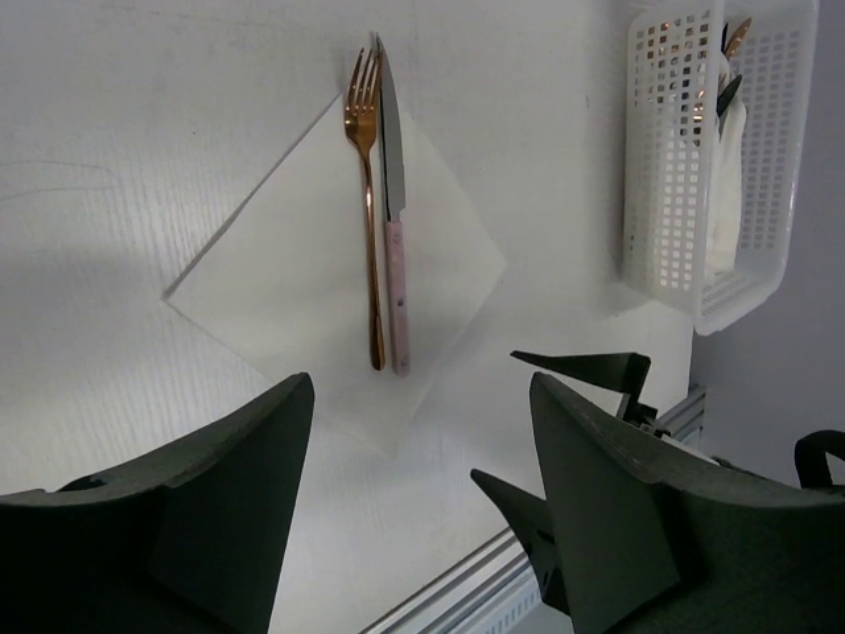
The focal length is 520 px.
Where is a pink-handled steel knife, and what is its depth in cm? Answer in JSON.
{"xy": [388, 112], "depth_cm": 34.7}
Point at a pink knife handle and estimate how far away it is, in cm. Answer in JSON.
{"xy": [400, 337], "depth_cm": 38.8}
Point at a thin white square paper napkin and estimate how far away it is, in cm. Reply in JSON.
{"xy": [277, 289], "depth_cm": 32.2}
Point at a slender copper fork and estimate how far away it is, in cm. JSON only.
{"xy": [365, 86], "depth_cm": 32.9}
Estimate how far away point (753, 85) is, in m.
0.610
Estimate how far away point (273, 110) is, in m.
0.300
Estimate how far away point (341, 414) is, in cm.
37.0
